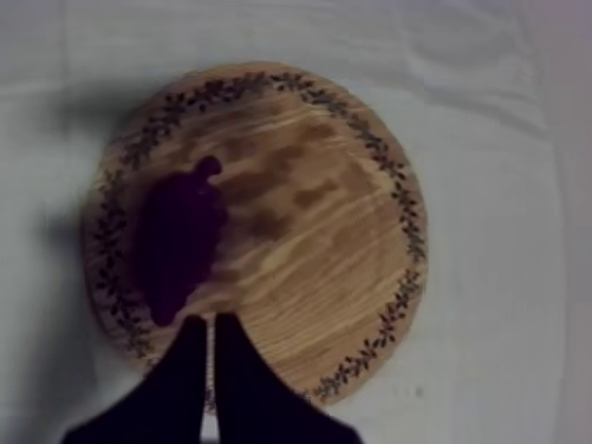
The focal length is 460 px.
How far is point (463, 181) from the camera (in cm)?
42.2
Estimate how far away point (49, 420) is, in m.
0.338
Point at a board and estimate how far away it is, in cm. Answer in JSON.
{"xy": [321, 242], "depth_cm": 38.8}
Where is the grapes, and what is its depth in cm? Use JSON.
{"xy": [177, 246], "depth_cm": 31.8}
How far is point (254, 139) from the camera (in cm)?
38.0
